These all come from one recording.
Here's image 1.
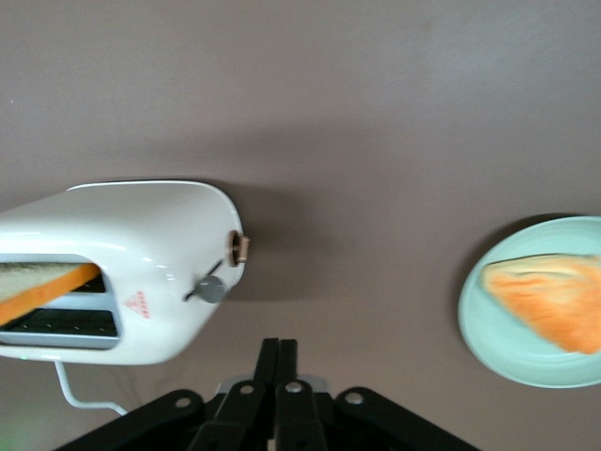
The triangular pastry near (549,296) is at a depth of 34.2 centimeters.
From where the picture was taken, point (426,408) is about 46.1 centimeters away.
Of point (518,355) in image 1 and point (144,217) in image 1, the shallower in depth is point (144,217) in image 1.
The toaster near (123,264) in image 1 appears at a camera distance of 26.7 centimeters.
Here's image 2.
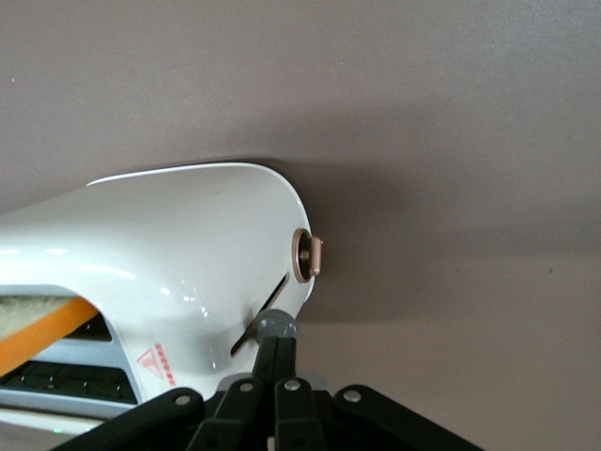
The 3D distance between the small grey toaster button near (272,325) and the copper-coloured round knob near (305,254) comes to 8.9 centimeters.
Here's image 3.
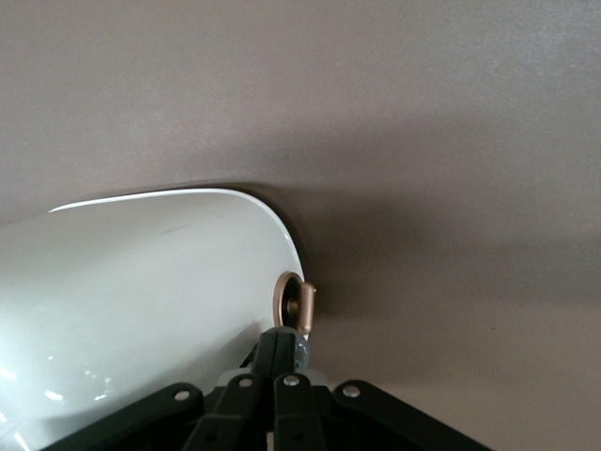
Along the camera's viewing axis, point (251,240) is 18.7 centimeters out.
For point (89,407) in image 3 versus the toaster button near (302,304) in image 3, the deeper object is the toaster button near (302,304) in image 3.
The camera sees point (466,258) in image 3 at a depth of 20.5 centimeters.
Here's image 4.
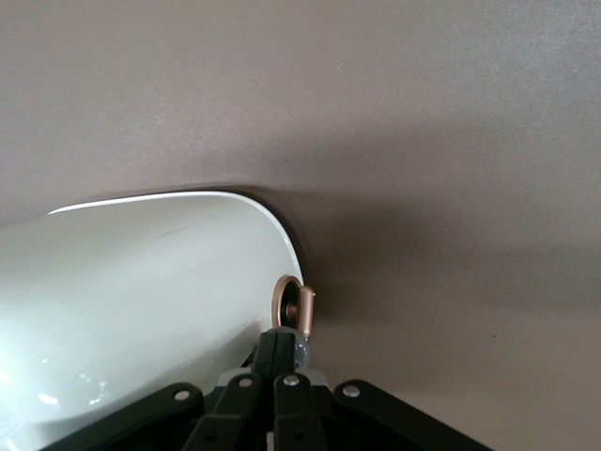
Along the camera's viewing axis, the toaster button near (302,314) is 19.7 centimeters out.
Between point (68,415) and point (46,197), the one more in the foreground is point (68,415).
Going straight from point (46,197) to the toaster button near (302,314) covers 24.8 centimeters.
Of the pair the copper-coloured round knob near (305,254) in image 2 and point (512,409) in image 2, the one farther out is point (512,409) in image 2.
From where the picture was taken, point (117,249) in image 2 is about 15.8 centimeters away.
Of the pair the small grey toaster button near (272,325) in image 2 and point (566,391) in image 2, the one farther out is point (566,391) in image 2.
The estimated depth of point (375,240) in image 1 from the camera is 39.8 centimeters.
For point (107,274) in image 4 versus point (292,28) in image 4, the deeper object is point (292,28) in image 4.
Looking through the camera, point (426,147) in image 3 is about 19.4 centimeters away.
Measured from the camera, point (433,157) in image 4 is 19.3 centimeters away.
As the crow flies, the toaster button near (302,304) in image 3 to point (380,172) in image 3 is 8.6 centimeters.
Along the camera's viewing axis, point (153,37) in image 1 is 36.5 centimeters out.
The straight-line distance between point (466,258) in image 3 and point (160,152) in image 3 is 20.9 centimeters.
